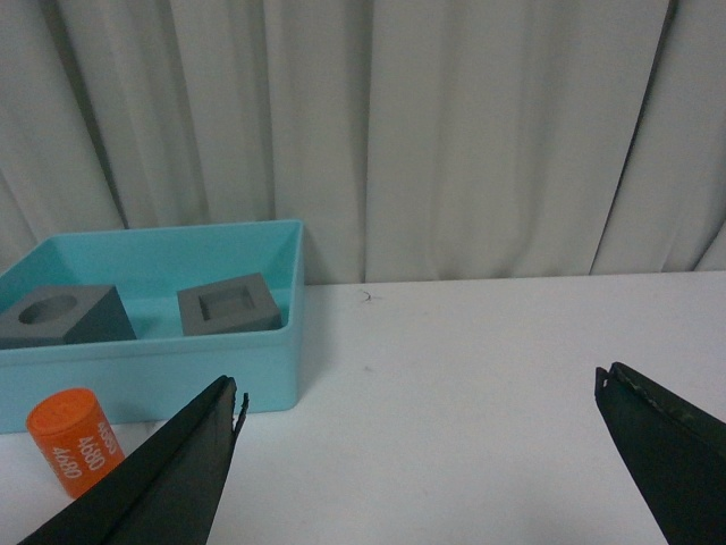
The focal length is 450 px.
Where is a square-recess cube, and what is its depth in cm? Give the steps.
Location: (235, 305)
Edge pixels: (180, 315), (273, 300)
Span in pixels = √((273 - 180)² + (315 - 300)²) = 94 px
Physical span ≈ 9.0 cm
Distance from the camera = focal length · physical span / span in pixels = 450 · 9.0 / 94 = 43.1 cm
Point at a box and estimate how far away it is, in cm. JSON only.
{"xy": [142, 379], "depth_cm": 39.7}
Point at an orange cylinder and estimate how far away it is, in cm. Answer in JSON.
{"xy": [69, 428], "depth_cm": 32.4}
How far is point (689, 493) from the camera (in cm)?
7.7
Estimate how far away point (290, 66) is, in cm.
47.0
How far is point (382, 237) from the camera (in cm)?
59.3
